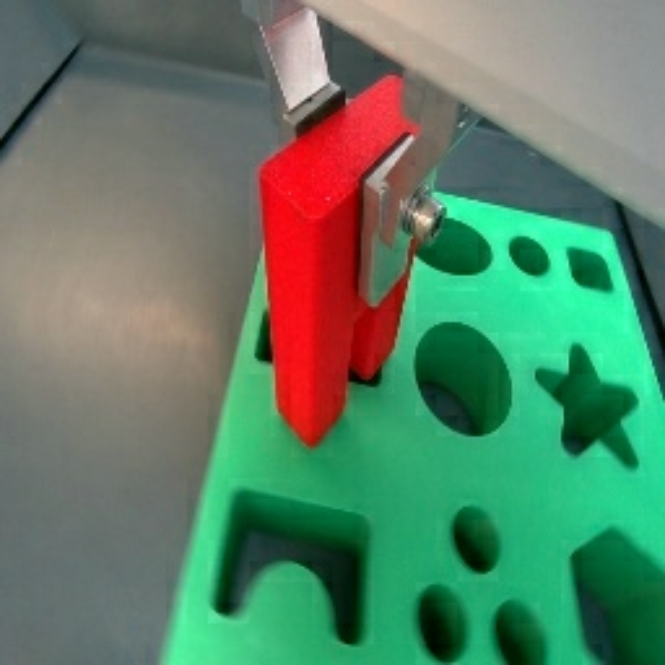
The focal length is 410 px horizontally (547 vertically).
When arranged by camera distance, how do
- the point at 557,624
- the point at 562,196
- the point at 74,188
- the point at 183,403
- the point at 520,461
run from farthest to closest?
the point at 562,196
the point at 74,188
the point at 183,403
the point at 520,461
the point at 557,624

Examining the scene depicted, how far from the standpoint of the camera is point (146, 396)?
249 mm

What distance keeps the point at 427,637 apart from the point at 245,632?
0.087 meters

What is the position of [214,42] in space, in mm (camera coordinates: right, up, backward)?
(-110, 215, -398)

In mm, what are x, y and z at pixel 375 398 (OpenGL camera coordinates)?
(25, -25, -205)

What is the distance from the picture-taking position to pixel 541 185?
37.6 centimetres

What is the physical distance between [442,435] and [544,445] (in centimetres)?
5.2

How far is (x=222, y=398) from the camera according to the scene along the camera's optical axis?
253 millimetres

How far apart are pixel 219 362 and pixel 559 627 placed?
20.7 centimetres

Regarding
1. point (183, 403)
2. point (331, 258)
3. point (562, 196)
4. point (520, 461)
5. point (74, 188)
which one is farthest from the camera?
point (562, 196)

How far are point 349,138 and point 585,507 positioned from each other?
169mm

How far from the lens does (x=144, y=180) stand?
1.089 ft

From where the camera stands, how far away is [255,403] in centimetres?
19.8

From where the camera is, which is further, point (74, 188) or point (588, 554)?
point (74, 188)

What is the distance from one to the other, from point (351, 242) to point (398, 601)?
0.112 metres

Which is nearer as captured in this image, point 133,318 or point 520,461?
point 520,461

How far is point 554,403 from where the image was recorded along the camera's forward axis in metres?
0.212

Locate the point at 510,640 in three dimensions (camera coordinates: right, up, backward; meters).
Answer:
(0.082, -0.102, -0.177)

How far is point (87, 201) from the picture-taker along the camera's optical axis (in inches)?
12.46

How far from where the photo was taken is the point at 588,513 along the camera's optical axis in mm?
187

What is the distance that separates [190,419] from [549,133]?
223 millimetres

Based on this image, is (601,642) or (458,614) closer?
(458,614)

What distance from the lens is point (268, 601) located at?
16.0 cm
